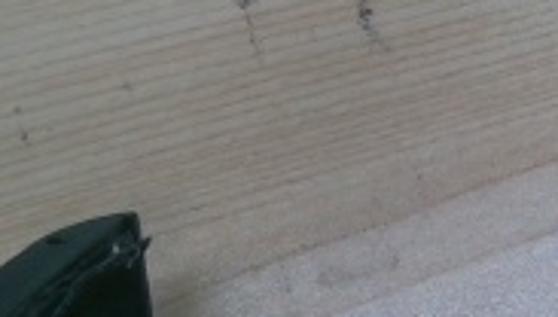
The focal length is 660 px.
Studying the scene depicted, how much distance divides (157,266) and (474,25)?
76 millimetres

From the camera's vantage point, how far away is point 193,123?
128 mm

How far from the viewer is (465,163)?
0.384 feet

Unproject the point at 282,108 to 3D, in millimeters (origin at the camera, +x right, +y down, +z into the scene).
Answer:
(1, -9, 127)

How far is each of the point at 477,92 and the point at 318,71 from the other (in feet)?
0.101

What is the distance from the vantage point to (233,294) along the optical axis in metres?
0.112

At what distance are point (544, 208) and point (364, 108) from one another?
0.125 feet

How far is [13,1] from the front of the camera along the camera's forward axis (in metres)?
0.146

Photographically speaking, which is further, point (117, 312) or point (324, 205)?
point (324, 205)

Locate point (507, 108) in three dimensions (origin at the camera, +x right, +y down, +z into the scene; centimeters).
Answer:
(4.3, -1.0, 12.1)

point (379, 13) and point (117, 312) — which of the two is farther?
point (379, 13)

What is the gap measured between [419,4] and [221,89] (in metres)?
0.043

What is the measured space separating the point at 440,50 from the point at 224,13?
0.144ft

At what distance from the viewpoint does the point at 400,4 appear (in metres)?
0.135

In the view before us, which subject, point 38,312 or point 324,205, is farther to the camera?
point 324,205

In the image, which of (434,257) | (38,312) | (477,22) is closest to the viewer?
(38,312)

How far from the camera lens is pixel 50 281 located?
71mm

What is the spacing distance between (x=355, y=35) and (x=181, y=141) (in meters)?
0.040

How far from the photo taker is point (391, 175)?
0.388ft

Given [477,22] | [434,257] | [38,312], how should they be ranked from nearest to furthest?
[38,312] → [434,257] → [477,22]

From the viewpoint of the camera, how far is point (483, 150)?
0.386 feet

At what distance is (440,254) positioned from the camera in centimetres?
11.0

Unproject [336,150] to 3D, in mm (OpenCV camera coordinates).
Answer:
(11, -1, 122)
